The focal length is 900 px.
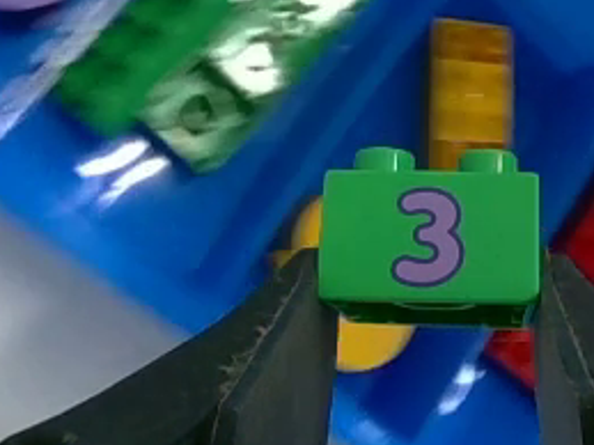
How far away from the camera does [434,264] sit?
0.421 feet

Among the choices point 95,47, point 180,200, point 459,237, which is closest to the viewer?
point 459,237

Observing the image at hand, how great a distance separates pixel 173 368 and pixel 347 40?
0.267m

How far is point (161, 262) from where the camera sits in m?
0.329

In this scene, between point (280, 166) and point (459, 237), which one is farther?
point (280, 166)

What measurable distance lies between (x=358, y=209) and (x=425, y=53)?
0.242 metres

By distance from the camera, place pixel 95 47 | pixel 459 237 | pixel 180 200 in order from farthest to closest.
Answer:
pixel 180 200 > pixel 95 47 > pixel 459 237

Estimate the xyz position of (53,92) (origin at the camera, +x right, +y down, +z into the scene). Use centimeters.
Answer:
(-7.8, -4.3, 31.3)

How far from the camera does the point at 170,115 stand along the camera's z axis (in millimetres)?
314

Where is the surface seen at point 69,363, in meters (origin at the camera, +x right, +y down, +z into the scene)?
(-0.074, 0.046, 0.324)

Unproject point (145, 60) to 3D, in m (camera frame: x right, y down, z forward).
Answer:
(-0.048, -0.053, 0.301)

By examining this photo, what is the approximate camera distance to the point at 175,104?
1.030 feet

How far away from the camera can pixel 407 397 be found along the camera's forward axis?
0.316m

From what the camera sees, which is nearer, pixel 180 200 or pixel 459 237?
pixel 459 237

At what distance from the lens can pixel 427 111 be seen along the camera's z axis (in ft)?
1.183

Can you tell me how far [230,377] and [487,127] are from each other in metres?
0.269

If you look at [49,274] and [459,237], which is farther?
[49,274]

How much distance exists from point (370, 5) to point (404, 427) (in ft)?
0.533

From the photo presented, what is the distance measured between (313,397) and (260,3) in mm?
226

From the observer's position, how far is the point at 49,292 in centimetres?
32.2

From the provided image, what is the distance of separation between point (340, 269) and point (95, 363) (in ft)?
0.695

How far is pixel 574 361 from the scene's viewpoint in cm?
9.3

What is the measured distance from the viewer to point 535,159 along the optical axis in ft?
1.179
